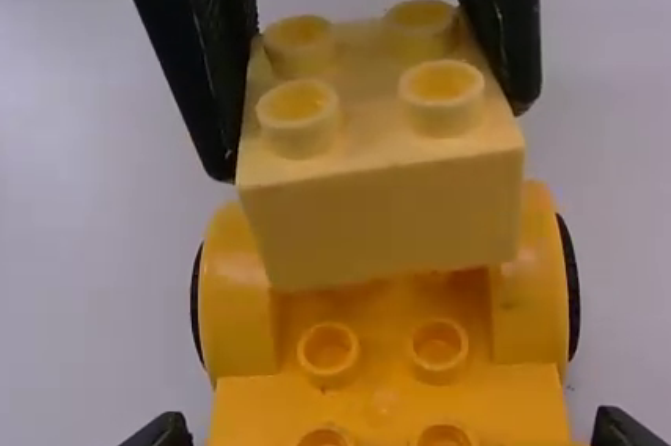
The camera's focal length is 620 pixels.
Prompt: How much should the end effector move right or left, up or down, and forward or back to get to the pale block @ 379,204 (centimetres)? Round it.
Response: 0 centimetres left, 4 centimetres up and 0 centimetres back

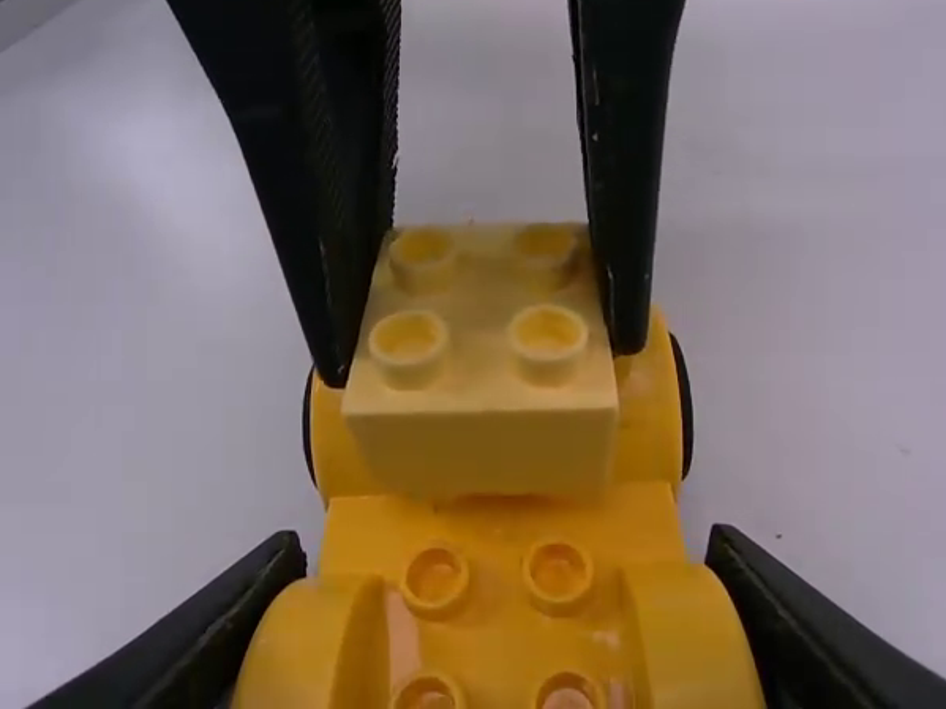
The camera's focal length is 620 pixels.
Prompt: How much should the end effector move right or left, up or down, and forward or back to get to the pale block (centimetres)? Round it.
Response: 0 centimetres left, 4 centimetres up and 0 centimetres forward

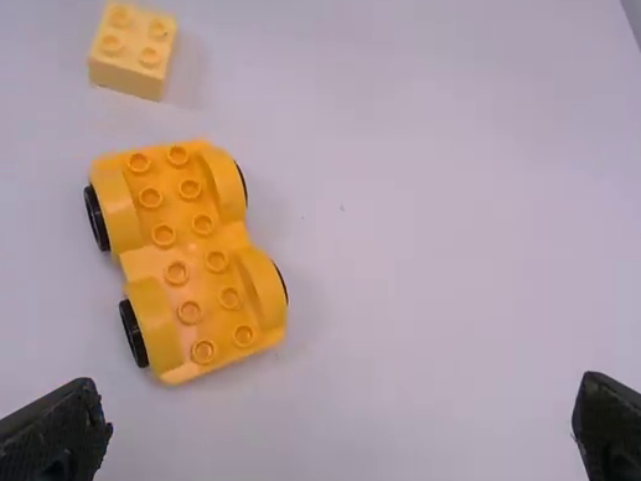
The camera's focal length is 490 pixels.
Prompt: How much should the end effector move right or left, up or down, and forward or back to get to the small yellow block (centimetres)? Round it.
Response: 9 centimetres left, 5 centimetres up and 16 centimetres forward

